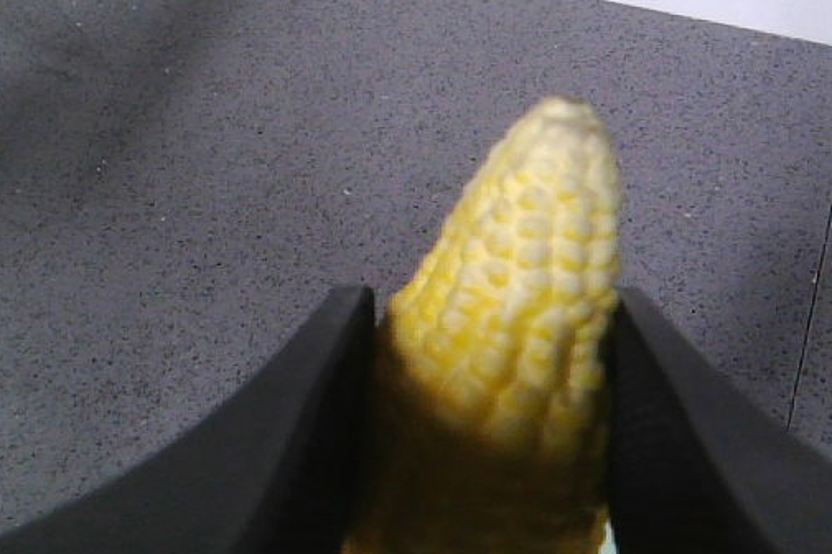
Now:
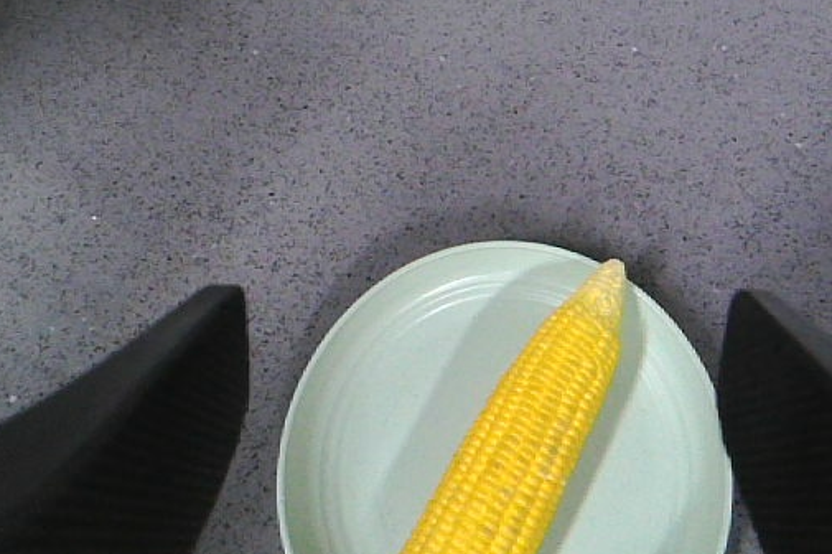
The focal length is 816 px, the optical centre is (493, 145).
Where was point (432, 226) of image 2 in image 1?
hidden
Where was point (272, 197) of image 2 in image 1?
[196, 360]
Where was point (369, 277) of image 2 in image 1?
hidden
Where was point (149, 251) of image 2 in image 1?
[77, 440]
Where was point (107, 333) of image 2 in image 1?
hidden
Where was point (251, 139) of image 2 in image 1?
[168, 306]
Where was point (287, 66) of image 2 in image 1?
[196, 227]
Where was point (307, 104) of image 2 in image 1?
[220, 261]
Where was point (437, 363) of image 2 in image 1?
hidden
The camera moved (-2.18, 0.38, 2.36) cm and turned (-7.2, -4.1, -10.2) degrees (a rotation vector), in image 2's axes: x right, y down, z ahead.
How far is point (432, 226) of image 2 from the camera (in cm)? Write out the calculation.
Match in image 1: hidden, so can't triangulate
Estimated depth ≈ 43.6 cm
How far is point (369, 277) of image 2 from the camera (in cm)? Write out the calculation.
Match in image 1: hidden, so can't triangulate
Estimated depth ≈ 42.5 cm
